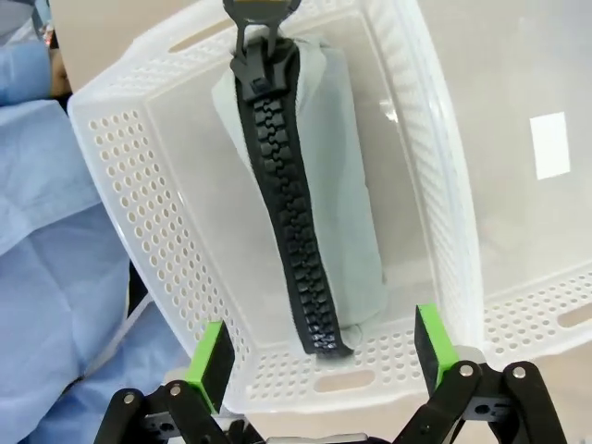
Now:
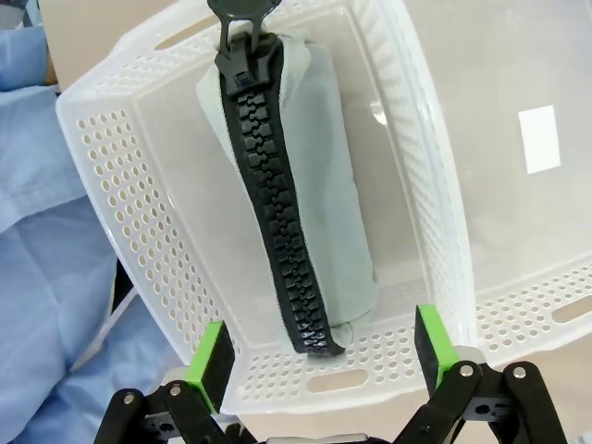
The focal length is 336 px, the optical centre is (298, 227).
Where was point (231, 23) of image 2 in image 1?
[247, 27]
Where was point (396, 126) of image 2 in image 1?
[409, 131]
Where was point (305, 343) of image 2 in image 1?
[315, 345]
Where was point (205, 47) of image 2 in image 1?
[219, 49]
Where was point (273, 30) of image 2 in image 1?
[288, 34]
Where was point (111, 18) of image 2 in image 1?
[122, 18]
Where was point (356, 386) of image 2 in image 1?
[364, 386]
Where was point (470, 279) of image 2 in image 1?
[479, 285]
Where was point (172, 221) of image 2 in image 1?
[184, 222]
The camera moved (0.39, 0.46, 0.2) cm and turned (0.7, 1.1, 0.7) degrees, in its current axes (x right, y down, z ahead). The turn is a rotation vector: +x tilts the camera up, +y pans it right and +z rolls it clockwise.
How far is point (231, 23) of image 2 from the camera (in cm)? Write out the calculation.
In image 1: (247, 27)
Lens distortion: too large to triangulate
Depth by eye ≈ 14.8 cm
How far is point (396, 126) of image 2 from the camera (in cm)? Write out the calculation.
In image 1: (409, 131)
Lens distortion: too large to triangulate
Depth by eye ≈ 22.0 cm
